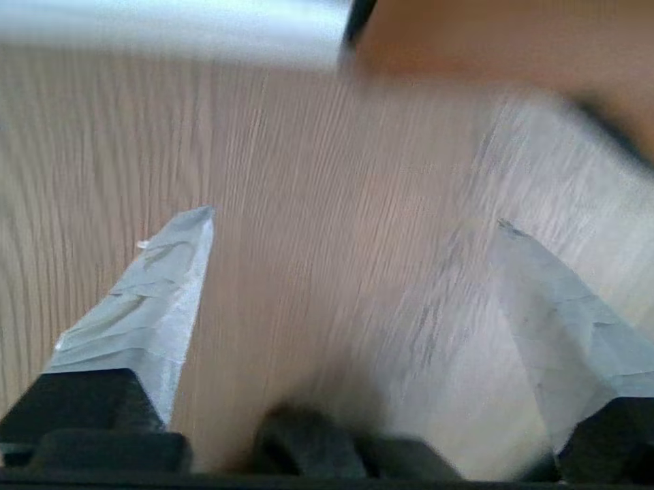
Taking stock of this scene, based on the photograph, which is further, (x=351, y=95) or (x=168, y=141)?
(x=351, y=95)

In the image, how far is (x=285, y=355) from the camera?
42.2 centimetres

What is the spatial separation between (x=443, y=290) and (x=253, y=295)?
0.908 feet

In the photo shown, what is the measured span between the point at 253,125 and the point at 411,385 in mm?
460

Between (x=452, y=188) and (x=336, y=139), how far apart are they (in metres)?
0.17

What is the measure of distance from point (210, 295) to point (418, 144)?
22.0cm

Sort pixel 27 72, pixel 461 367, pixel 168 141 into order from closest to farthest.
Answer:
pixel 27 72 < pixel 168 141 < pixel 461 367

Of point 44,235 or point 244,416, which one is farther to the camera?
point 244,416

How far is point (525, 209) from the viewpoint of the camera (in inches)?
22.47

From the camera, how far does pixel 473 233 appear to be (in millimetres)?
526

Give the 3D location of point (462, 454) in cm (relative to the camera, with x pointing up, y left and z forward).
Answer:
(-41.7, -26.9, 87.9)

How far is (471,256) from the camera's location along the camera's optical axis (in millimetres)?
549

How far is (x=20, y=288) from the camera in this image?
9.75 inches

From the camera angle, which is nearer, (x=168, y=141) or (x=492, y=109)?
(x=168, y=141)

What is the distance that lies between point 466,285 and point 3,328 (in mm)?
491

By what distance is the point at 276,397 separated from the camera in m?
0.44

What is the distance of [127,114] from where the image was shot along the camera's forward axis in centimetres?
24.0

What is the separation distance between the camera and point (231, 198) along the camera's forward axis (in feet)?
1.00

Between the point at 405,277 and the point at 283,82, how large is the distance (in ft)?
0.86

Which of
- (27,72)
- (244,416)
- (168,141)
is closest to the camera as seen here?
(27,72)

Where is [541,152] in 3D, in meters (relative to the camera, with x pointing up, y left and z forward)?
(0.108, -0.248, 0.522)

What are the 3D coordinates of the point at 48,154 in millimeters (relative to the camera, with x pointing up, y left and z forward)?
(47, 145, 226)

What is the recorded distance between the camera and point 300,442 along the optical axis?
1.420 feet
